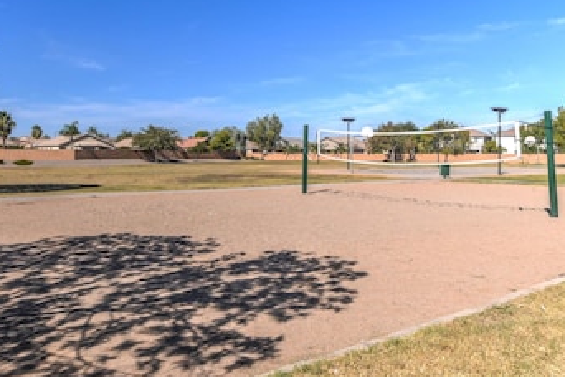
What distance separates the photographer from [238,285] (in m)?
6.58

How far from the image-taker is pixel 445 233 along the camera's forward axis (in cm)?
1014

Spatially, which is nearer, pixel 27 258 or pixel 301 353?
pixel 301 353

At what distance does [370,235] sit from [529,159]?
233 ft

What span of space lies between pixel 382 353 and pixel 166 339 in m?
1.93

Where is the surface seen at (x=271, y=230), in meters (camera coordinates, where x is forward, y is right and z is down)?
(11.00, -0.18, 0.88)

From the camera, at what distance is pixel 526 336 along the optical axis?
437 cm

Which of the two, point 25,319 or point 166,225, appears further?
point 166,225

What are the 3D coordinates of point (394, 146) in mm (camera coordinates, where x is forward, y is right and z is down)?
(67112, 15497, -5852)

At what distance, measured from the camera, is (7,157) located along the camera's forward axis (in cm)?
7772

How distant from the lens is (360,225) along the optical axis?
11.5 m

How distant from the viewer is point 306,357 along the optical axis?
4.21 metres

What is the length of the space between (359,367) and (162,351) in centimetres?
167

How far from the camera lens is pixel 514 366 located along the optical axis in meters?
3.78

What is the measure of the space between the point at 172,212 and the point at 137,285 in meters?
7.92

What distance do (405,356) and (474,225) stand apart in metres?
7.94

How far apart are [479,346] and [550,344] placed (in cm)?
62

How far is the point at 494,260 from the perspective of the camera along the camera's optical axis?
7.62 m

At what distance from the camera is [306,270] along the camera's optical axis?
7290 millimetres

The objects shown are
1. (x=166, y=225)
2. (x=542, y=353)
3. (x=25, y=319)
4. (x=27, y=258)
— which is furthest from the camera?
(x=166, y=225)

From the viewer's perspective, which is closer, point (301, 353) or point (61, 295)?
point (301, 353)

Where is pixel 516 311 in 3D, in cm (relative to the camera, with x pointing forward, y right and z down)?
(502, 240, 125)

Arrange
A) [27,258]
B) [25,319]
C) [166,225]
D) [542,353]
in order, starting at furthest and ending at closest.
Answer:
[166,225], [27,258], [25,319], [542,353]
